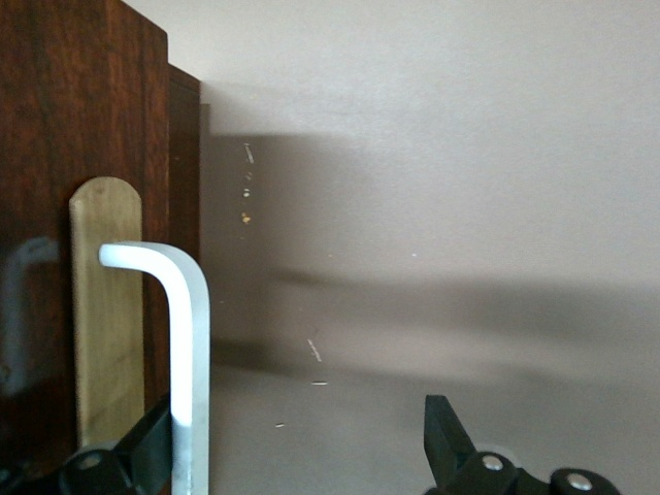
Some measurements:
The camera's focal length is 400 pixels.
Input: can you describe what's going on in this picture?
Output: a gripper with dark jaws is near a brown wooden panel that has a bent, pale metal handle on a rounded backing plate. behind it is a plain, light wall with soft shadows and a few scuffs or chips.
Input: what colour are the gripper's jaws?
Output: they're black.
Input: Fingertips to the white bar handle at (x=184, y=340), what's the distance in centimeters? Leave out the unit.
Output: 6.4
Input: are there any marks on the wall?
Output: yes, there are a few small chips and scuffs on it.
